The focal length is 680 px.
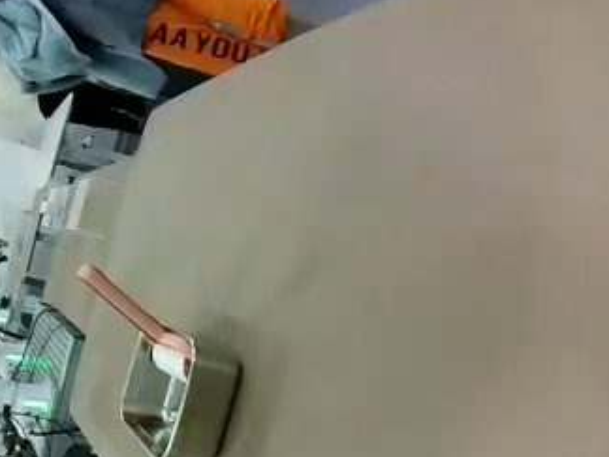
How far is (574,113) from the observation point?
389 mm

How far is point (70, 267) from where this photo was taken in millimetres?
2474

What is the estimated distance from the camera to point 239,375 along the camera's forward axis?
25.38 inches

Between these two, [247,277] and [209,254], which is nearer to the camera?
[247,277]

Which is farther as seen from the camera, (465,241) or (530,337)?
(465,241)

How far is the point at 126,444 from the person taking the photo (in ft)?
2.797

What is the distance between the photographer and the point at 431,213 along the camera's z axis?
48.1 centimetres

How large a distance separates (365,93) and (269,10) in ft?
5.254

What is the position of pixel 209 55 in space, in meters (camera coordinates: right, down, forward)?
(-0.280, -0.539, 2.063)

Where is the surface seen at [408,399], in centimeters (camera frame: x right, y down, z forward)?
(7.0, 11.0, 43.8)

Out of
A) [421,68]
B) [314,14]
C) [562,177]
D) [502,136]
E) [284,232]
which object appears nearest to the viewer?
[562,177]

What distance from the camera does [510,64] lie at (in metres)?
0.451

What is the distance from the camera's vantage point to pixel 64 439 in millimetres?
2033

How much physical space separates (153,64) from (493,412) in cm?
195.0

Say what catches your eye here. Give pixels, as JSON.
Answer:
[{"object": "pan", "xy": [177, 399]}]

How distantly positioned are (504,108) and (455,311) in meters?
0.140

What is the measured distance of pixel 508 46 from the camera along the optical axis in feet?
1.503

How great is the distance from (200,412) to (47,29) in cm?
161.5
